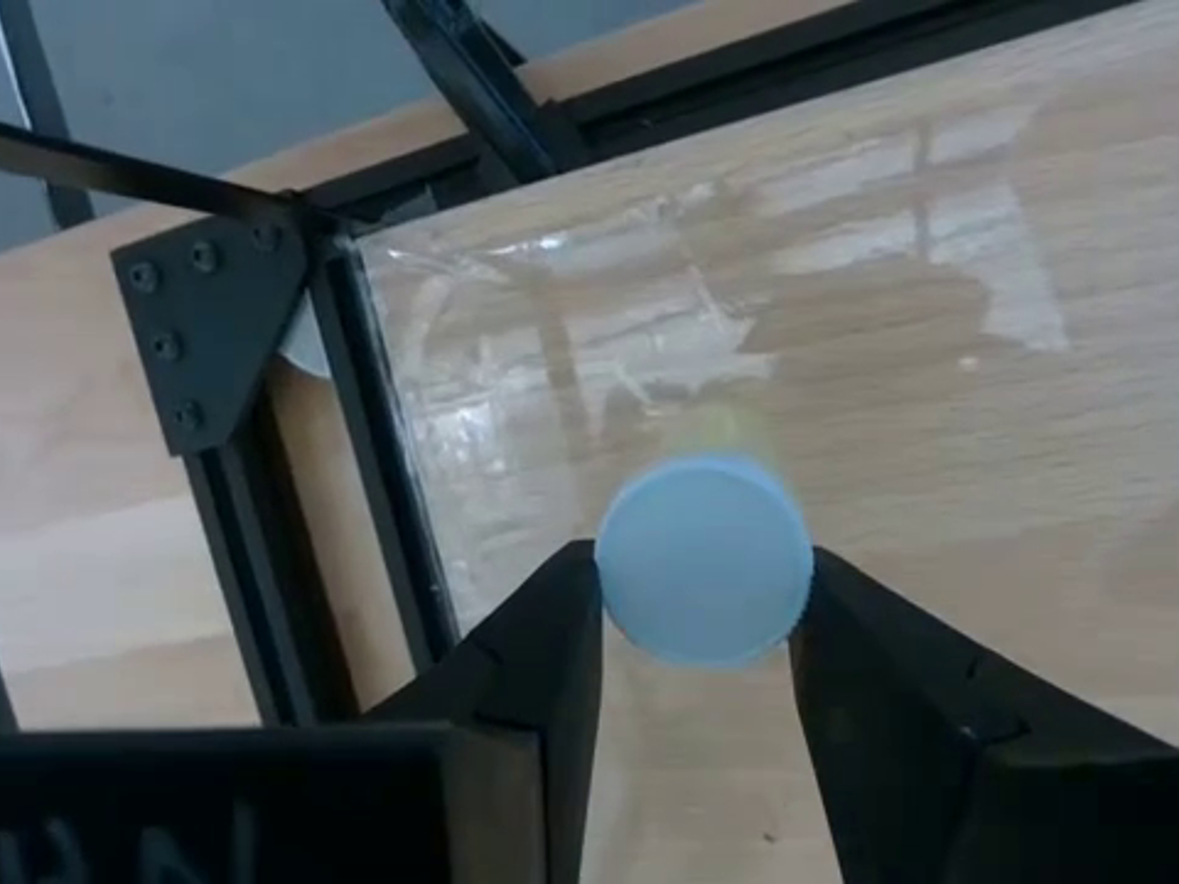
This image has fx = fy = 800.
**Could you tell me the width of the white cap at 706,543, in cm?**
Around 2.5 centimeters

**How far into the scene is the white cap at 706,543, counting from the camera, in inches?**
Around 3.7 inches

